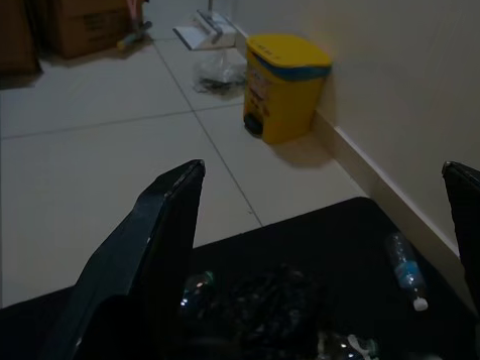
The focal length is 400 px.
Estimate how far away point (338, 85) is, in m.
1.068
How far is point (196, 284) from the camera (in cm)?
69.0
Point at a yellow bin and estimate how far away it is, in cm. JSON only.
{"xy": [284, 81], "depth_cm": 99.7}
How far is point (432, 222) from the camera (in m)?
0.879
